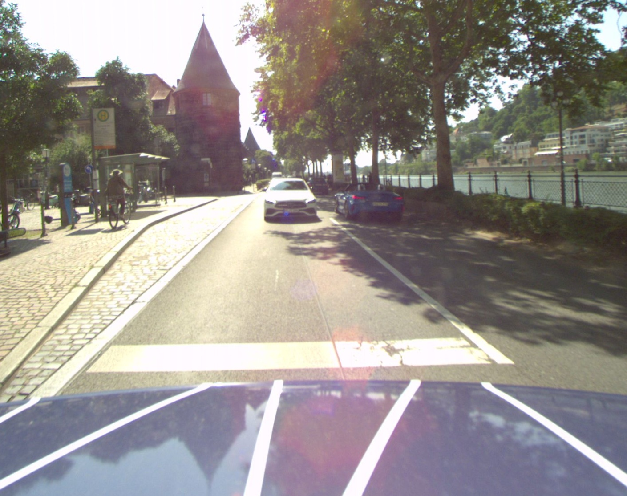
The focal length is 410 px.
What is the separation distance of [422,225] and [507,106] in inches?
324

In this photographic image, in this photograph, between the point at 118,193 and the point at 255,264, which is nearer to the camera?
the point at 255,264

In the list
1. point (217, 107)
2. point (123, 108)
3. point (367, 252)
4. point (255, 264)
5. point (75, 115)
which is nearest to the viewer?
point (255, 264)

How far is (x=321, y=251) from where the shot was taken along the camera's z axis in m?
9.11

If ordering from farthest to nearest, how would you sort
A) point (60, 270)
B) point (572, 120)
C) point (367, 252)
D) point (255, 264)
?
point (572, 120)
point (367, 252)
point (255, 264)
point (60, 270)

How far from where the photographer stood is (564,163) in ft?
43.9

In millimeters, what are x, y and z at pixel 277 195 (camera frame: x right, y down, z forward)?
(-1373, -1931, 14700)

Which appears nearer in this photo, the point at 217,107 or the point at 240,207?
the point at 240,207

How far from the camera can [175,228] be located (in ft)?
42.2

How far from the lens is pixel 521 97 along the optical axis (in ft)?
56.4

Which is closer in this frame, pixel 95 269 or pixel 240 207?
pixel 95 269

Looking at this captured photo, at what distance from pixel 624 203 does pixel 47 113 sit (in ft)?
53.1

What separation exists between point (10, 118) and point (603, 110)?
20.1 metres

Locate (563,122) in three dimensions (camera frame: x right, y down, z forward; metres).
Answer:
(7.92, -4.07, 13.25)

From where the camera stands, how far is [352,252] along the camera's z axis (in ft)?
29.5

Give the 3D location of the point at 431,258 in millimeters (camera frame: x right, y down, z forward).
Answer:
(2312, 149, 8525)

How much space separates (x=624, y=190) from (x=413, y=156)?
23.2 m

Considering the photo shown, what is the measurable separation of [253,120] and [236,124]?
209cm

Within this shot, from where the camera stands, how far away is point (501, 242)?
10.4 metres

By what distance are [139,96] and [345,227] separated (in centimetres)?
3170

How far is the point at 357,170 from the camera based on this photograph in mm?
36030

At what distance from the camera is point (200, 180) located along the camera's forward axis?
43824 mm

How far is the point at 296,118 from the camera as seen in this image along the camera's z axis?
43.5 m
